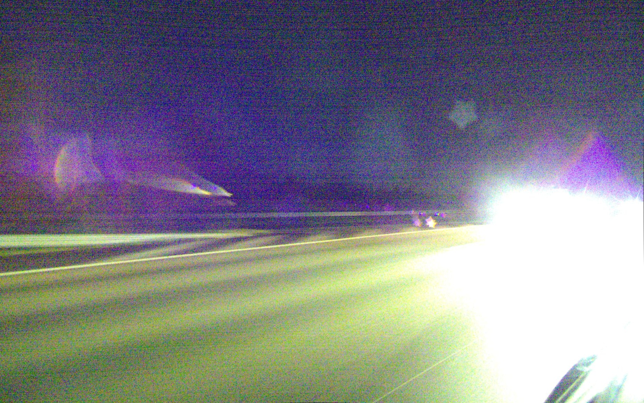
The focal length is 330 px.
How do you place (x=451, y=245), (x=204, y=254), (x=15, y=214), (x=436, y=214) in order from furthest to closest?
(x=436, y=214) > (x=15, y=214) > (x=451, y=245) > (x=204, y=254)

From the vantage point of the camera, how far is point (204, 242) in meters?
11.8

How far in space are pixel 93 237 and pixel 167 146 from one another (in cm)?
1500

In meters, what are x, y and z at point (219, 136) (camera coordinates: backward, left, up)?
(-26.53, 7.83, 4.70)

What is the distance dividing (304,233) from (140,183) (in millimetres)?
14551

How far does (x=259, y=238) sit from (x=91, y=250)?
5.42 metres

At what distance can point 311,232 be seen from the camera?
1537 cm

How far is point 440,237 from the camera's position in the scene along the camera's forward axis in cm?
1348

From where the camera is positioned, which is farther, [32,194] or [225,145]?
[225,145]

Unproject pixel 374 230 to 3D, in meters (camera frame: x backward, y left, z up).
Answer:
(-16.69, -2.87, -1.58)

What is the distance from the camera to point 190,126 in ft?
78.6

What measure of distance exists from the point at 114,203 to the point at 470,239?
2160 cm

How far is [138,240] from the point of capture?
1172cm

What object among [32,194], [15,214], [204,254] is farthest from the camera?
[32,194]

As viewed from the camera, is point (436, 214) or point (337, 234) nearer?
point (337, 234)

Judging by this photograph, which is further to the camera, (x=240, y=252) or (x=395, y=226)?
(x=395, y=226)

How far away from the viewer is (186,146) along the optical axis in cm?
2482

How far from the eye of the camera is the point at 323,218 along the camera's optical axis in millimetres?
27503

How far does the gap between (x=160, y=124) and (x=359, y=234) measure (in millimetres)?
17484

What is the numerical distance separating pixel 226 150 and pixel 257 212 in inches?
197

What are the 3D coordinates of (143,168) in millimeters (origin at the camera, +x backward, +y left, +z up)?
(-22996, 12010, 1924)

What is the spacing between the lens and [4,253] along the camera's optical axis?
9.48 m

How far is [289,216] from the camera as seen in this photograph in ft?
80.3
